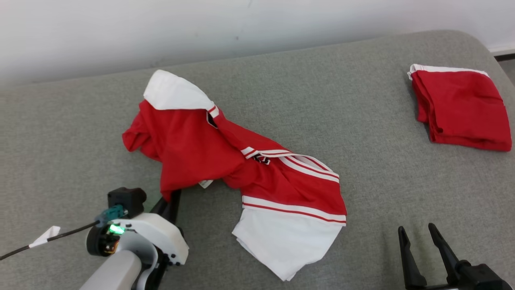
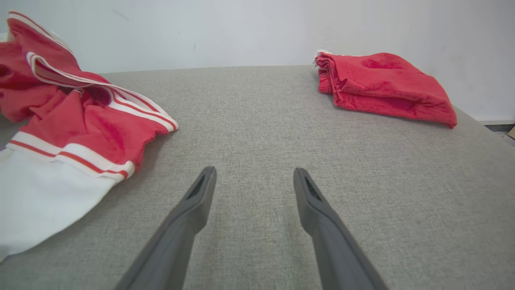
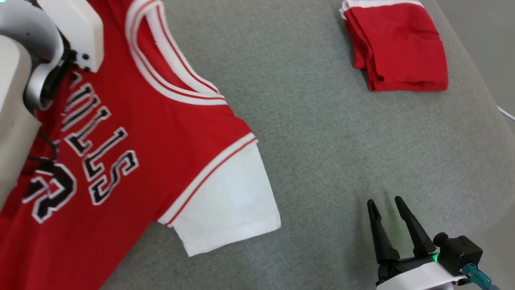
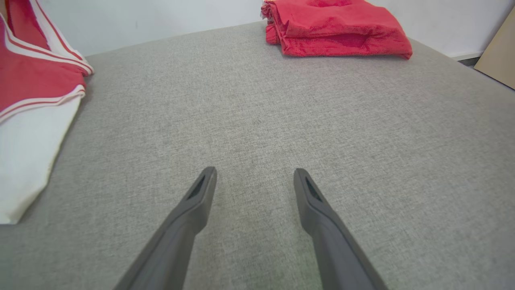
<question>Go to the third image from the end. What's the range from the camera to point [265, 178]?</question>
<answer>approximately 161 mm</answer>
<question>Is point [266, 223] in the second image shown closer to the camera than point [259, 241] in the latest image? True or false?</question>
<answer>false</answer>
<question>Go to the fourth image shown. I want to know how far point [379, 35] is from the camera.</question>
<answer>approximately 197 mm</answer>
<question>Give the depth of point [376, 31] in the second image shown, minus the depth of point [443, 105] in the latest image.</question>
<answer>355 mm</answer>
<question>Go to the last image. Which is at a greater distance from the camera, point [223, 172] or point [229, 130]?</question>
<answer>point [229, 130]</answer>
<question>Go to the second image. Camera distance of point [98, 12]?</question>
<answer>approximately 452 mm</answer>
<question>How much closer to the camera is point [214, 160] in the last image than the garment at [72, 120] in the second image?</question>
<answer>33 mm</answer>
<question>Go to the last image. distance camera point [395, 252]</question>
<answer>approximately 100 mm</answer>
